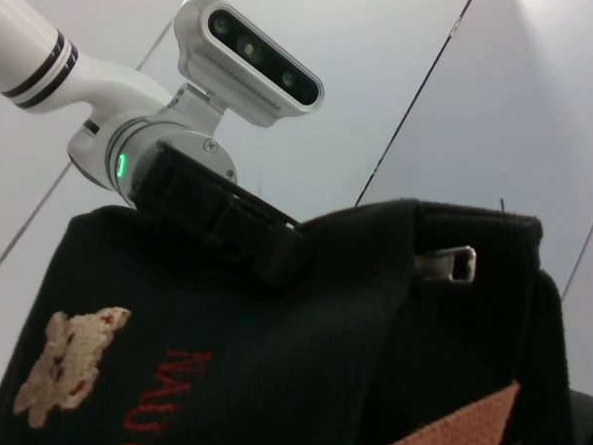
Prompt: Looking at this photo, would you say the spot at <373, 16> is nearer to the camera than the spot at <575, 334>?
Response: no

Prompt: Which one is closer up, the spot at <404, 120> or the spot at <0, 277>?
Response: the spot at <0, 277>

Prompt: Camera-to-spot at <586, 262> range?
Response: 68.4 cm

Prompt: Tell me if the spot at <488, 179> is nearer to the camera than 34 cm.
Response: no

Prompt: How far off is the spot at <417, 183> from whoever took this picture?
Response: 94.0 cm

Prompt: how far between the spot at <488, 179> and the spot at <586, 262>
Response: 20.0 cm

